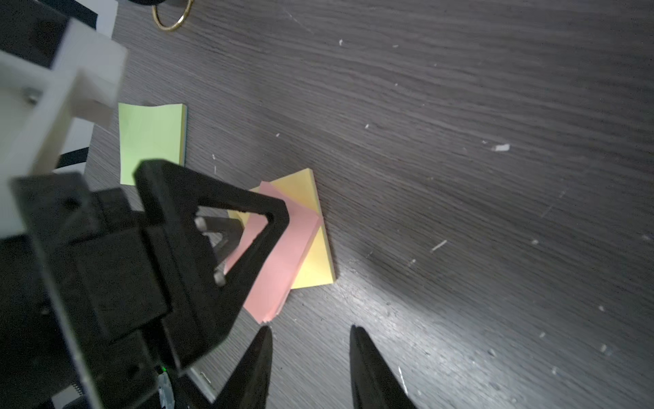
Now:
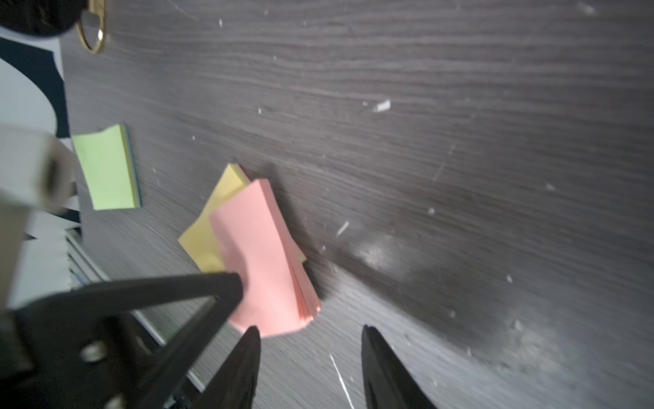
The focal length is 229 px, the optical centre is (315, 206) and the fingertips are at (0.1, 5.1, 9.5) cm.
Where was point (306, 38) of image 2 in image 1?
[434, 77]
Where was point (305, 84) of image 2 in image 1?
[424, 113]
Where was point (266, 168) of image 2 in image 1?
[362, 178]
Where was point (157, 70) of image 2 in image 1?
[247, 63]
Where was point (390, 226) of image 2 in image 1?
[490, 250]
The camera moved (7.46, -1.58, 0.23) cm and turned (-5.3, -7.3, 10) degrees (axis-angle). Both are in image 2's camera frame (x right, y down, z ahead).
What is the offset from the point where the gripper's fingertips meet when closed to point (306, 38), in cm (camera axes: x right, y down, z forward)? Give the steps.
Match in image 1: (434, 77)
Lens distortion: small
Corrected for the turn = (434, 77) rotated by (5.3, 7.3, -10) degrees = (453, 11)
Shift in x = 453 − 306 = 147 px
Pixels from centre = 453 − 315 = 138 px
Depth = (focal length × move right − pixels from centre × move ahead) / shift = (229 × 7.46 − 138 × 0.23) / 147 = (1708.34 − 31.74) / 147 = 1676.6 / 147 = 11.4 cm
Right of the camera ≈ -0.4 cm
Down from the camera ≈ -7.8 cm
From the fingertips = (right, down, depth) − fingertips = (-0.4, -7.8, 11.4) − (0.1, 5.1, 9.5) = (-0.5, -12.9, 1.9) cm
Between the fingers? no
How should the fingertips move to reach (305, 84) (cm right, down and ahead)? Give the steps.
Match in image 1: (424, 113)
Lens distortion: small
Corrected for the turn = (424, 113) rotated by (5.3, 7.3, -10) degrees = (446, 57)
Shift in x = 446 − 305 = 141 px
Pixels from centre = 446 − 315 = 131 px
Depth = (focal length × move right − pixels from centre × move ahead) / shift = (229 × 7.46 − 131 × 0.23) / 141 = (1708.34 − 30.13) / 141 = 1678.21 / 141 = 11.9 cm
Right of the camera ≈ -0.5 cm
Down from the camera ≈ -5.9 cm
From the fingertips = (right, down, depth) − fingertips = (-0.5, -5.9, 11.9) − (0.1, 5.1, 9.5) = (-0.6, -11.0, 2.4) cm
Between the fingers? no
